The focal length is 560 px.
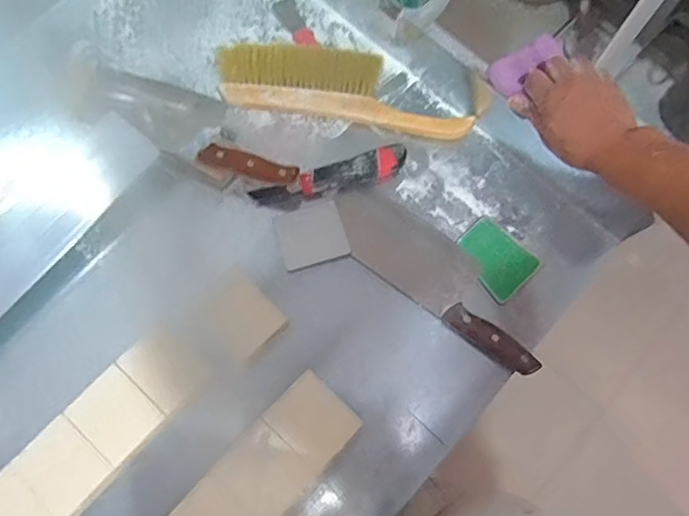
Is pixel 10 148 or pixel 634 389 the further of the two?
pixel 634 389

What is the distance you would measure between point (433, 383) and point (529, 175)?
1.039ft

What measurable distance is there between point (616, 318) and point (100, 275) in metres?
1.334

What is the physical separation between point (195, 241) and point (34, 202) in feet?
0.725

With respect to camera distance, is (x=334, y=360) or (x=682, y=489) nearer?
(x=334, y=360)

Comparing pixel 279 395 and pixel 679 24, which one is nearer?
pixel 279 395

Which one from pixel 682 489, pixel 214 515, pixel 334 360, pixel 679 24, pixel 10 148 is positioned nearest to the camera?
pixel 214 515

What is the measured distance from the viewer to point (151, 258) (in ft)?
2.290

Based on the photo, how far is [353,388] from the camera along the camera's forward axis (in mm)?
668

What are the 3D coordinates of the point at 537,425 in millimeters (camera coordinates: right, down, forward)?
(564, 489, 1621)

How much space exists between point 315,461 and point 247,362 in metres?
0.137

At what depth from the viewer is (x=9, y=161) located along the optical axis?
740 mm

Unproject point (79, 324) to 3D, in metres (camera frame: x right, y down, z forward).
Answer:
(-0.331, 0.083, 0.689)

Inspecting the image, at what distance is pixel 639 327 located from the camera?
150.0 cm

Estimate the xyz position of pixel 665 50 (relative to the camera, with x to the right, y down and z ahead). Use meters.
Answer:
(1.095, -0.707, 1.929)

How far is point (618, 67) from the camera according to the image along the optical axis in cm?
180.5

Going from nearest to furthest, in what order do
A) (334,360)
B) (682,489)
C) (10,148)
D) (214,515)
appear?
(214,515)
(334,360)
(10,148)
(682,489)

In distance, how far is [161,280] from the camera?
0.697 meters

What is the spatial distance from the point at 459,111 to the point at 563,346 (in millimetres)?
1031

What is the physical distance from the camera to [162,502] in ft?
2.011

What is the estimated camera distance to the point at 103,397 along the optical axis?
2.066ft

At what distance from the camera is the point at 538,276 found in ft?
2.352

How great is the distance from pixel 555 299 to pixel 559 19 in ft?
5.539
